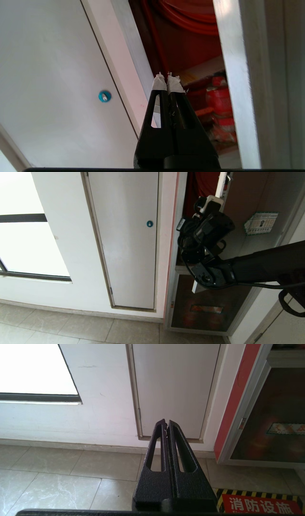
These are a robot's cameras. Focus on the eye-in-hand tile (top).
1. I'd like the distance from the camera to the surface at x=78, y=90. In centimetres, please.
60.9 cm
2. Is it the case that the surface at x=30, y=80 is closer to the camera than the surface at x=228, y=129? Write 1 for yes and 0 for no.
0
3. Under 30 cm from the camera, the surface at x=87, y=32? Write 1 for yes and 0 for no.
0
